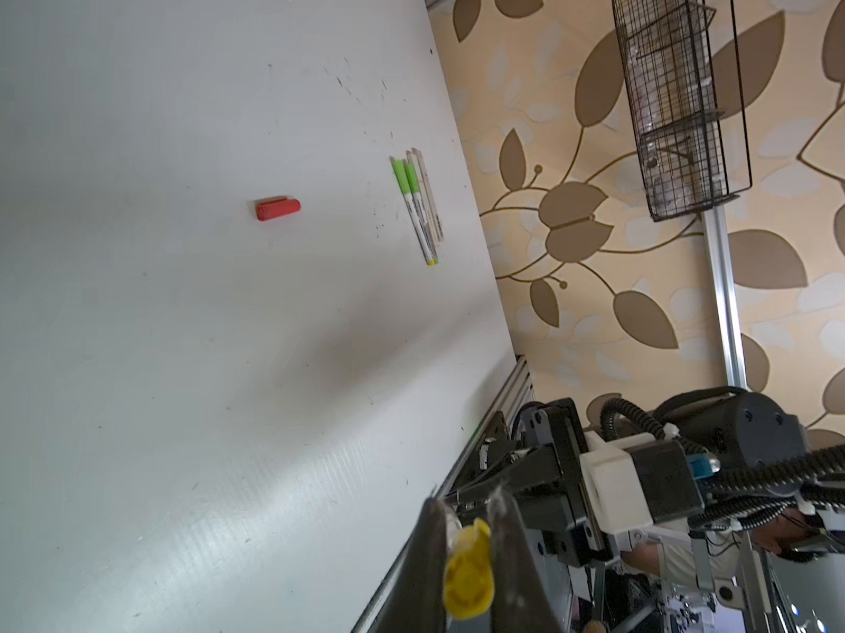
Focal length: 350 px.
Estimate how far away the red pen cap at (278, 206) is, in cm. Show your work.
True size ~ 3.9 cm
Opposite edges: (255, 211), (299, 202)
Size in pixels = sqrt((299 - 255)**2 + (211 - 202)**2) = 45 px
Distance = focal length * true size / size in pixels = 350 * 3.9 / 45 = 30.3 cm
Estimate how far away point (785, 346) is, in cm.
63.9
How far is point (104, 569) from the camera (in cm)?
19.1
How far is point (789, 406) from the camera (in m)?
0.664
